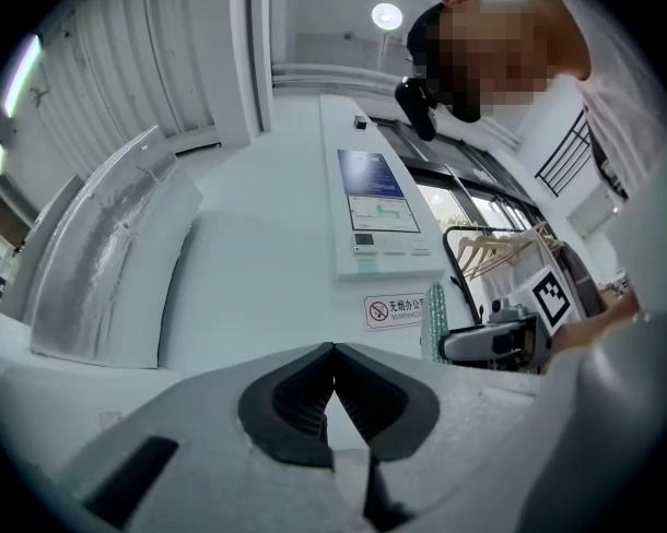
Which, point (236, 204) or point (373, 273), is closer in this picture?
point (373, 273)

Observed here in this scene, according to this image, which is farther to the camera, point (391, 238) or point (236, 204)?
point (236, 204)

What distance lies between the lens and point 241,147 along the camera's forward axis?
3.135ft

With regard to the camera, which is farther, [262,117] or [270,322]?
[262,117]

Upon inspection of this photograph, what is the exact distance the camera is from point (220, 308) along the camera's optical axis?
18.48 inches

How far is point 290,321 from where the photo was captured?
0.482 meters

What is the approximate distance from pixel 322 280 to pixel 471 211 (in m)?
1.724

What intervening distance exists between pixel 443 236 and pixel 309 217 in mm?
603

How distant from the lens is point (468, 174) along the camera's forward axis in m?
1.612

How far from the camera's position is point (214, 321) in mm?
447

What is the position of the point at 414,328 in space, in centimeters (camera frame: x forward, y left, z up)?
(50.4, -27.3, -20.8)

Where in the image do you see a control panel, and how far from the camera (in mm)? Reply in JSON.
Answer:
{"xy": [378, 210], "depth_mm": 683}

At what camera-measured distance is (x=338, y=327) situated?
490mm

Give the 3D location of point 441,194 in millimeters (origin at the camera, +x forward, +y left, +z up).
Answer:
(1511, -1161, 769)

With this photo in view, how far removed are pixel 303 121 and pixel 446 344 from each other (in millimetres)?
1876

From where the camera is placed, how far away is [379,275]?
1.818ft

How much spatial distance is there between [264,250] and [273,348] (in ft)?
1.131

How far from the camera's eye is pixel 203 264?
532 millimetres
